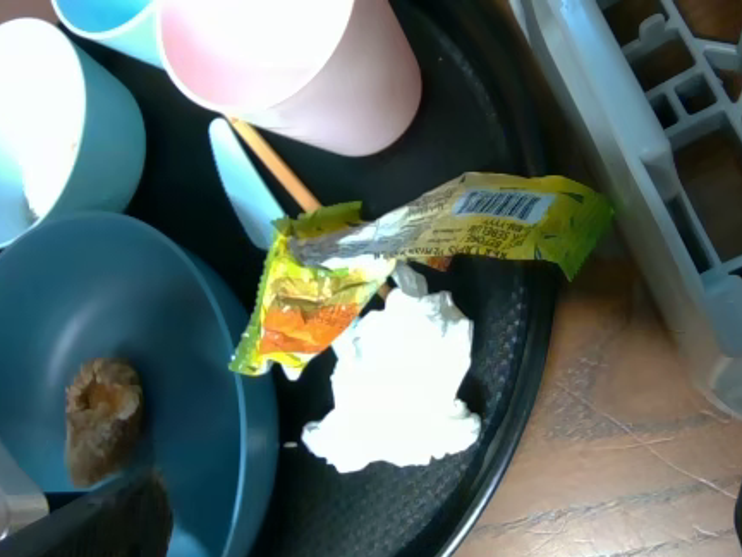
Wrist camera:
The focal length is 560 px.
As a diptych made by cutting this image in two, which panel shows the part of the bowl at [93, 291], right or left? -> left
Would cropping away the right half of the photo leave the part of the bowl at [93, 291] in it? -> yes
